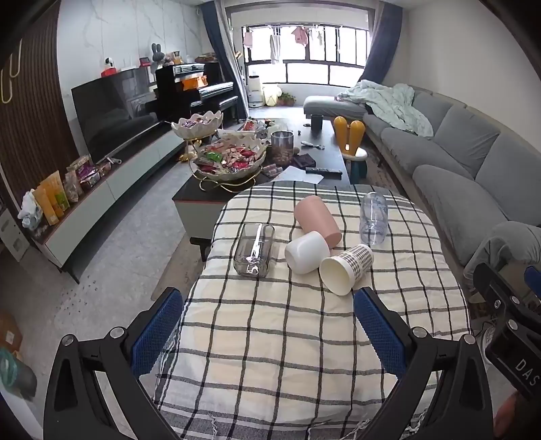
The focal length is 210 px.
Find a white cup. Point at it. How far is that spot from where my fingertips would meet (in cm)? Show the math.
Where the fingertips would meet: at (267, 284), depth ≈ 13.1 cm
White cup: at (307, 251), depth ≈ 35.3 cm
Forward = object depth - fingertip depth = 35.3 - 13.1 = 22.2 cm
Right of the fingertips ≈ 6.8 cm
Down from the fingertips ≈ 0.2 cm
Total distance = √(forward² + right² + down²) = √(22.2² + 6.8² + 0.2²) = 23.2 cm
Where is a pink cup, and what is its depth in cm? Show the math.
Location: (310, 211)
Edges: (302, 199), (333, 246)
Size in pixels = √((333 - 302)² + (246 - 199)²) = 56 px
Real size ≈ 11.8 cm
Distance = focal length · real size / size in pixels = 210 · 11.8 / 56 = 44.2 cm
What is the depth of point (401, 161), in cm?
113.0
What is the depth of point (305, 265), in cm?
35.3
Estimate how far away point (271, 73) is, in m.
3.662
